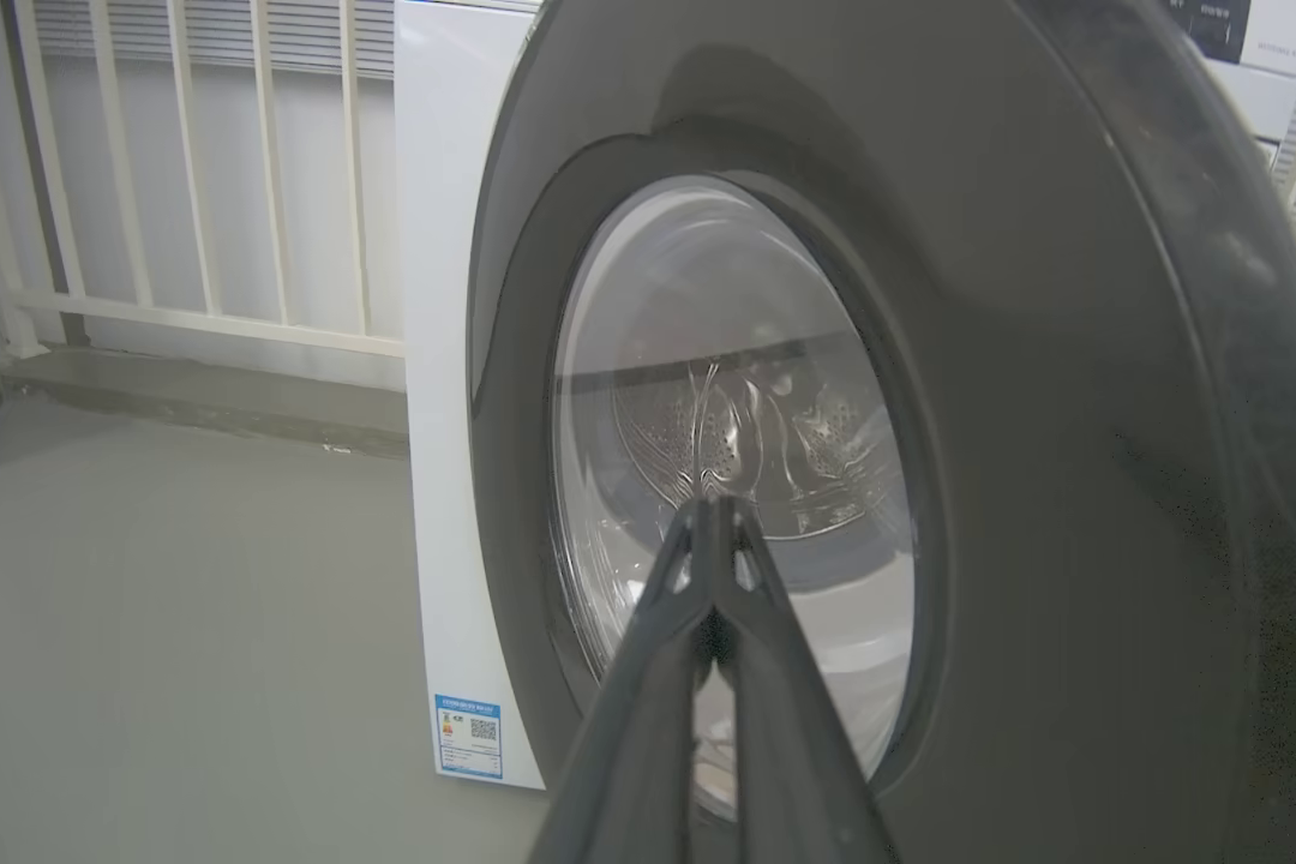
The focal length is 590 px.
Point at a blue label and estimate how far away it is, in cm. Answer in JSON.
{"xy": [468, 736], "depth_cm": 57.1}
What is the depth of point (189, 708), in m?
0.633
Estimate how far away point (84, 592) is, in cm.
75.7
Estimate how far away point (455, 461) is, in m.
0.462
